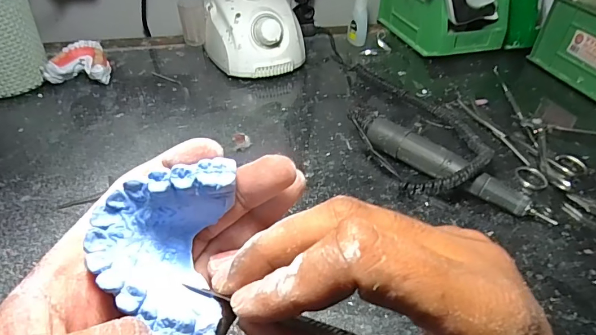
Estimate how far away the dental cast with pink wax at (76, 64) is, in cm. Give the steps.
Opposite edges: (42, 69), (112, 70)
Actual span ≈ 7.9 cm
Span in pixels = √((112 - 42)² + (70 - 69)²) = 70 px
Focal length ≈ 400 px
Distance = focal length × actual span / span in pixels = 400 × 7.9 / 70 = 45.1 cm
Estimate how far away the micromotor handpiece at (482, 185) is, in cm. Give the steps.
Opposite edges: (368, 125), (557, 224)
Actual span ≈ 18.3 cm
Span in pixels = √((557 - 368)² + (224 - 125)²) = 213 px
Distance = focal length × actual span / span in pixels = 400 × 18.3 / 213 = 34.4 cm
